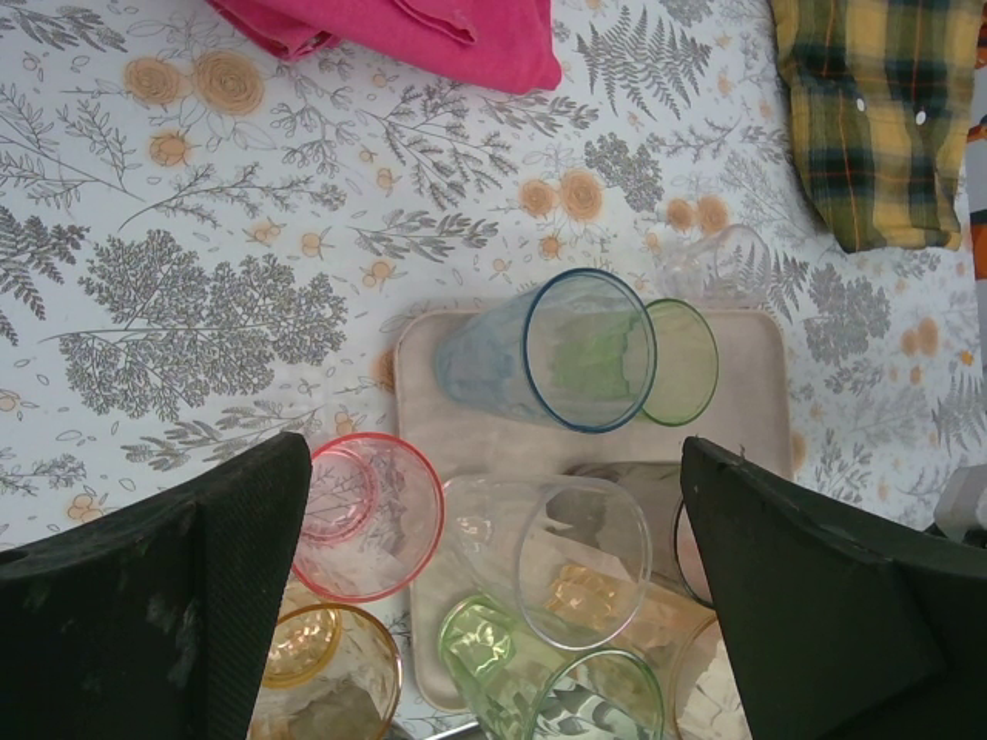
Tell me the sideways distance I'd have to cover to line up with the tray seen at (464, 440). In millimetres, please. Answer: left 19
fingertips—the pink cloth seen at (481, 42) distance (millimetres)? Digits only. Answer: 360
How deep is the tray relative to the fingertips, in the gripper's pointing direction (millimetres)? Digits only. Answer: 153
